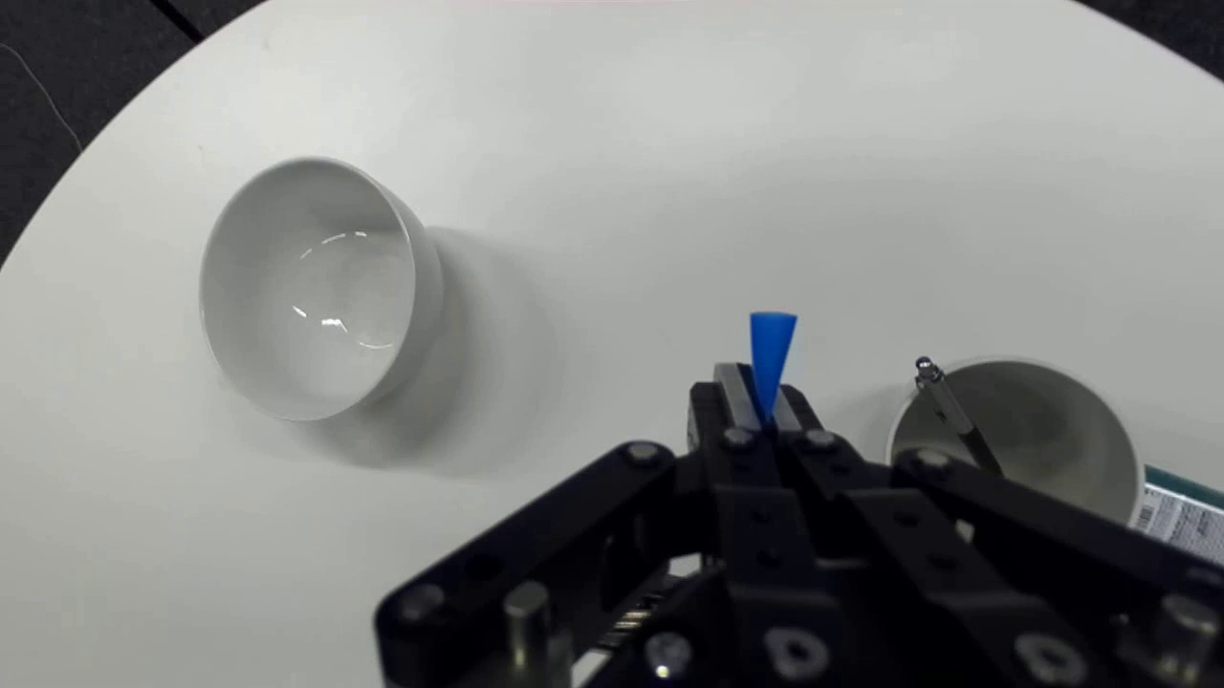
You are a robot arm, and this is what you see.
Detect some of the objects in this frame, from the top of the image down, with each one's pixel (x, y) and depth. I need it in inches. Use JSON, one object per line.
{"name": "white bowl", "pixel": [321, 290], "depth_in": 17.5}
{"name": "silver pen", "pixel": [930, 380], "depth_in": 10.1}
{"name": "white cup", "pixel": [1048, 432], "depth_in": 12.4}

